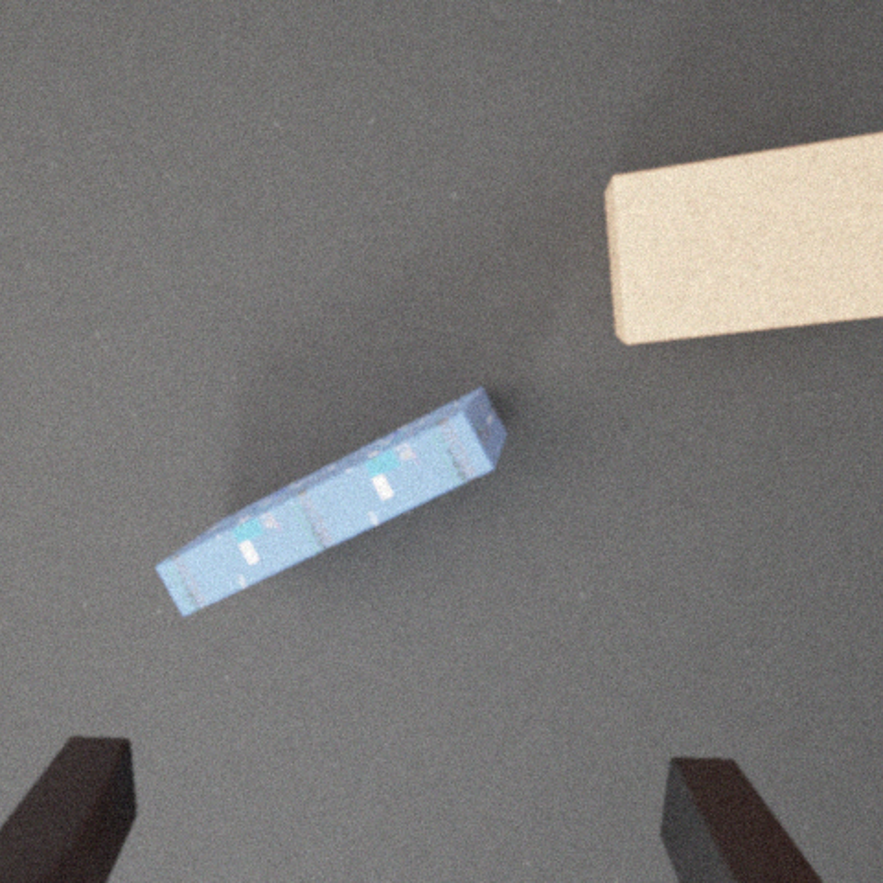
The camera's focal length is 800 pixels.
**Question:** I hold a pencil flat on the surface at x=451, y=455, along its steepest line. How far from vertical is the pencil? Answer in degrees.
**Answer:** 90

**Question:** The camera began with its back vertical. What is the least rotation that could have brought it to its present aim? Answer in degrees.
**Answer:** 76

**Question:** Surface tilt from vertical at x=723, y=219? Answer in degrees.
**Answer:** 90

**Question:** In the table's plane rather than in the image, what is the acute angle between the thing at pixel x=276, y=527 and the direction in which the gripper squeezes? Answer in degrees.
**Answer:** 30

